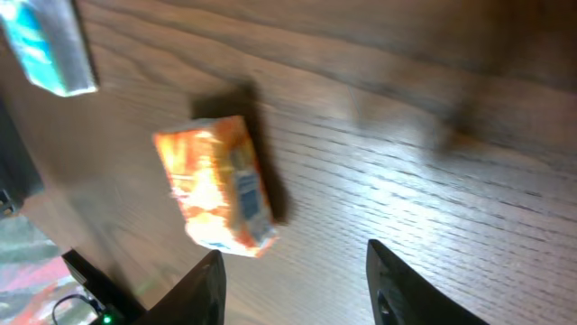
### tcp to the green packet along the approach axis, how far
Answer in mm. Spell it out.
one hundred twenty-nine millimetres

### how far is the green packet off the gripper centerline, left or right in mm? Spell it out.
left: one hundred fifty-six millimetres

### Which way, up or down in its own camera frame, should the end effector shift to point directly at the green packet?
up

